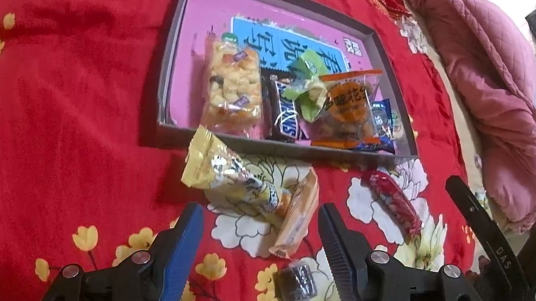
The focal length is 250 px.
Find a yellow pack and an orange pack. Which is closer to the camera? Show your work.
Yellow pack: pixel (228, 185), depth ≈ 16.8 cm
Orange pack: pixel (298, 218), depth ≈ 19.3 cm
Compare the depths: 16.8 < 19.3
Closer: yellow pack
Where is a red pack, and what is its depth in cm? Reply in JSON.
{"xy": [392, 202], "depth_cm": 26.1}
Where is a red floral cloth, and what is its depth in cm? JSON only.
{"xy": [63, 66], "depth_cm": 17.0}
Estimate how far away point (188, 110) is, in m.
0.211
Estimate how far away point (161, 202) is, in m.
0.172
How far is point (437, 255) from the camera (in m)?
0.273
